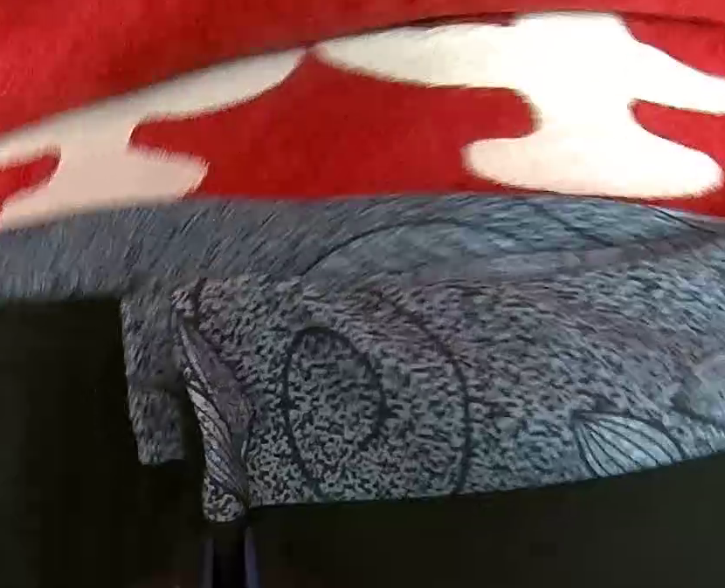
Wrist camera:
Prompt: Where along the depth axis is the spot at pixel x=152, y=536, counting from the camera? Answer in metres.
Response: 0.121 m

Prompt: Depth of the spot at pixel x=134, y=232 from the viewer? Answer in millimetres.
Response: 150 mm

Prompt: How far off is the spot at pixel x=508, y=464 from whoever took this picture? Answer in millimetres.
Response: 112 mm

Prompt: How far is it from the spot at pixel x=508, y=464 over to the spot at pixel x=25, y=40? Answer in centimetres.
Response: 23.4 cm

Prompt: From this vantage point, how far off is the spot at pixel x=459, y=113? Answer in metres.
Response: 0.189 m

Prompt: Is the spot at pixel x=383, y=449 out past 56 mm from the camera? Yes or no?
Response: yes

